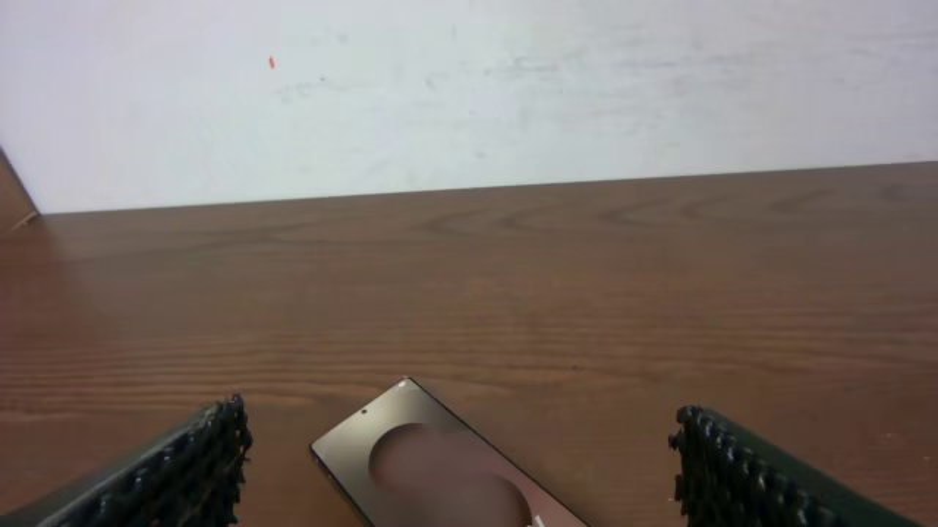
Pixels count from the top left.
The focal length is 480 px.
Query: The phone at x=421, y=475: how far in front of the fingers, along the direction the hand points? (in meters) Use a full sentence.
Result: Ignoring sideways offset, the phone at x=421, y=475 is ahead of the fingertips along the approach axis by 0.109 meters.
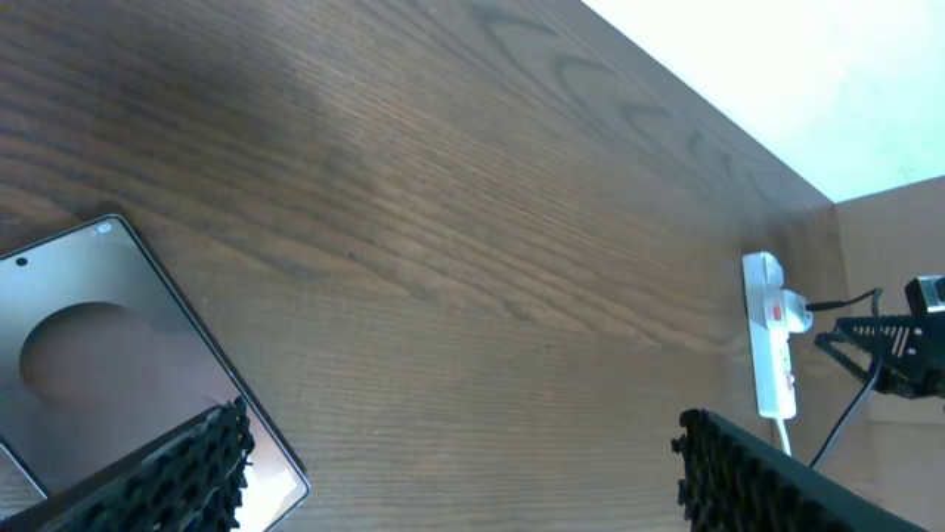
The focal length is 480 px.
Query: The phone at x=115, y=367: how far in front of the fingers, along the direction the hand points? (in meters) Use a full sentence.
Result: Ignoring sideways offset, the phone at x=115, y=367 is ahead of the fingertips along the approach axis by 0.090 meters.
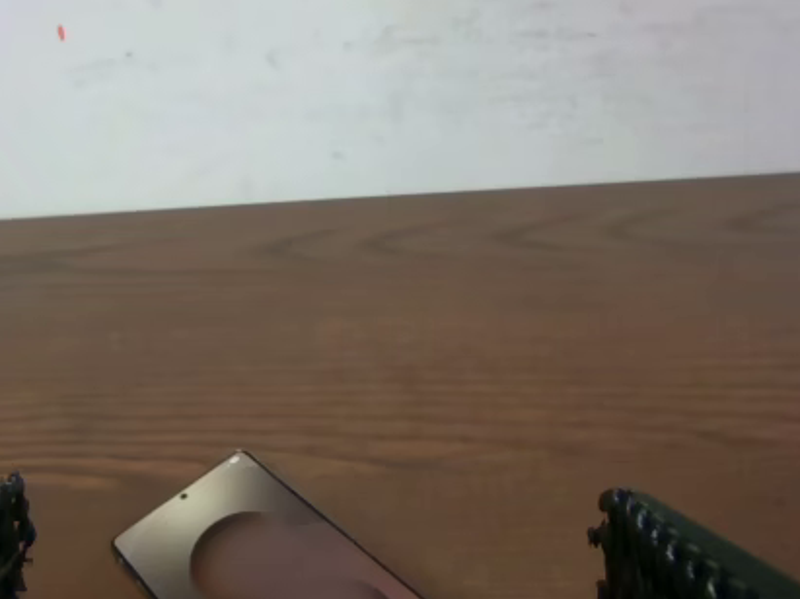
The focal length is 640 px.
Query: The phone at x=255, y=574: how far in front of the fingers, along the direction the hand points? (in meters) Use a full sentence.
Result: Ignoring sideways offset, the phone at x=255, y=574 is ahead of the fingertips along the approach axis by 0.112 meters.
